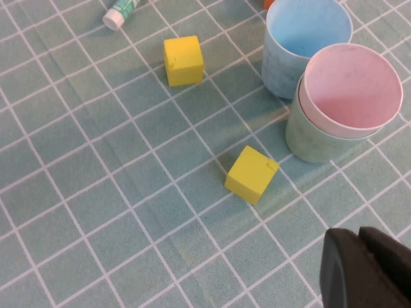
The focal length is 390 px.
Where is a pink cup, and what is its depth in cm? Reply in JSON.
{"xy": [352, 90], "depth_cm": 35.0}
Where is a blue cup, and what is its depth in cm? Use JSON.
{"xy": [302, 38], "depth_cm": 40.7}
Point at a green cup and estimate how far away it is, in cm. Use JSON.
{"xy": [314, 142], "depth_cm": 33.2}
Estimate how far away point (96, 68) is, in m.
0.421
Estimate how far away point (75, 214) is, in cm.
36.0
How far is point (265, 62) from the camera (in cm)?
38.2
